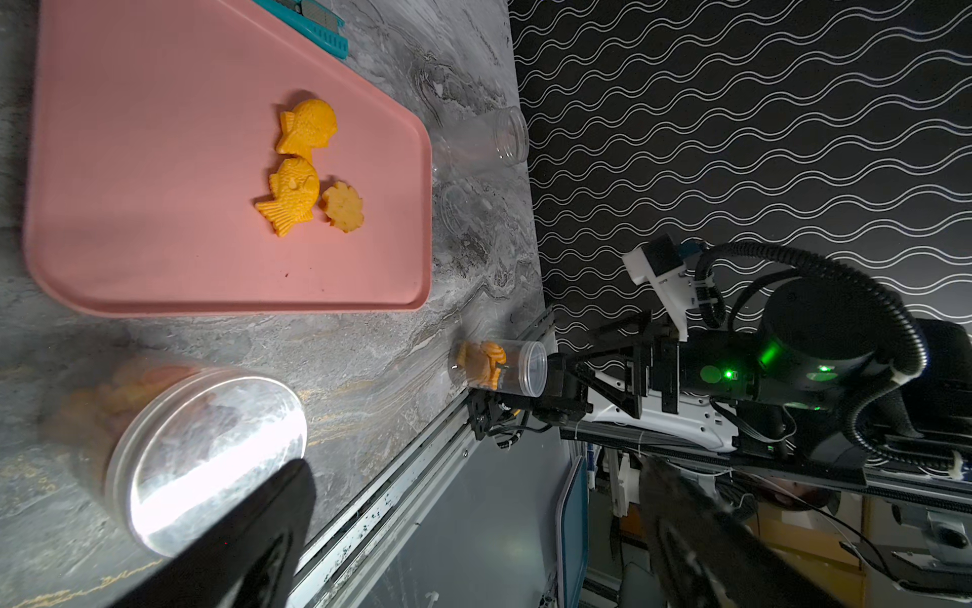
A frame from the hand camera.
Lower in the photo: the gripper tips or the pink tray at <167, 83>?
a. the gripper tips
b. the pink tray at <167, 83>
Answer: a. the gripper tips
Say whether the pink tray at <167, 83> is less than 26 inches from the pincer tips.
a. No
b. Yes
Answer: b. Yes
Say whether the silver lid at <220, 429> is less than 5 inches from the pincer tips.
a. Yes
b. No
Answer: a. Yes
